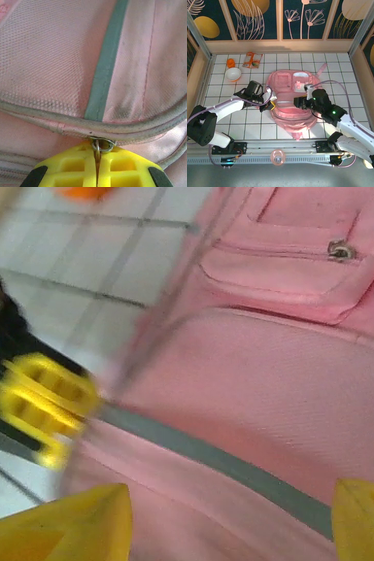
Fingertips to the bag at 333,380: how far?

10.9cm

